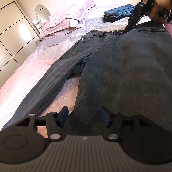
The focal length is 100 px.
Operator: Check which of the spot at 98,128 and the dark grey denim jeans at 125,69 is farther from the camera.
Robot: The dark grey denim jeans at 125,69
Operator: distance from camera to the spot at 30,69?
Robot: Roughly 0.657 m
Operator: What's the length of the vector from the dark grey denim jeans at 125,69 to the spot at 30,69?
Robot: Roughly 0.697 m
Operator: depth from camera for the spot at 136,47
Robot: Roughly 0.192 m
